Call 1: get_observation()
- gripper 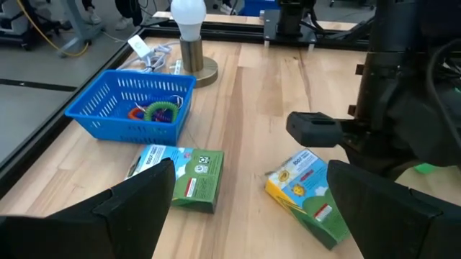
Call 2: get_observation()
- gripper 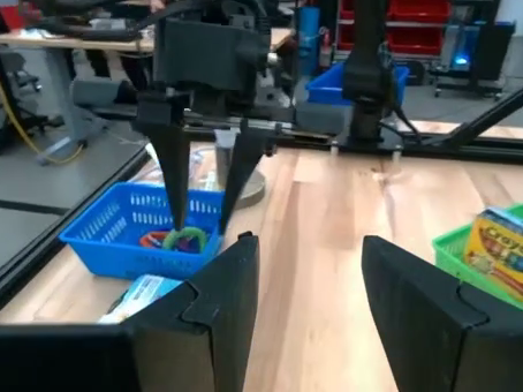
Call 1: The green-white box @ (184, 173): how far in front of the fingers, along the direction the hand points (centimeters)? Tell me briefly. 14.5 cm.
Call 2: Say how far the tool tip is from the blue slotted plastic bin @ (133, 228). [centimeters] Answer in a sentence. The gap is 40.4 cm.
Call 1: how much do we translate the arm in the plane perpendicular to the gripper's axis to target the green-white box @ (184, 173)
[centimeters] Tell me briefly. 6.8 cm to the left and 8.4 cm down, roughly.
